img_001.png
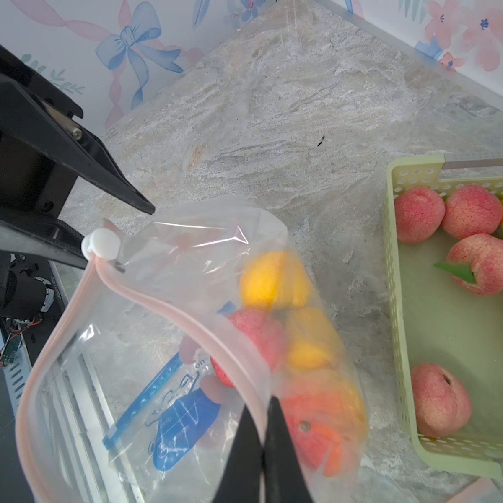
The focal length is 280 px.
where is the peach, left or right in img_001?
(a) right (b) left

(a)

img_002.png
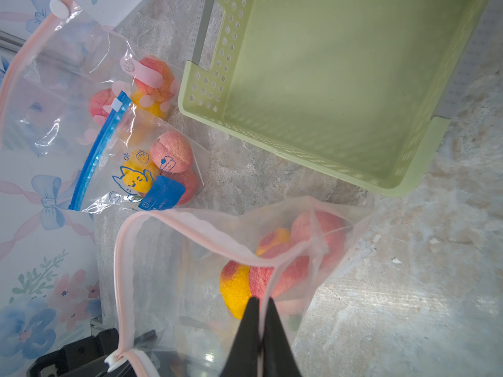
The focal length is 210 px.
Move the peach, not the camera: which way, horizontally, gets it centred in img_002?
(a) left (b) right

(b)

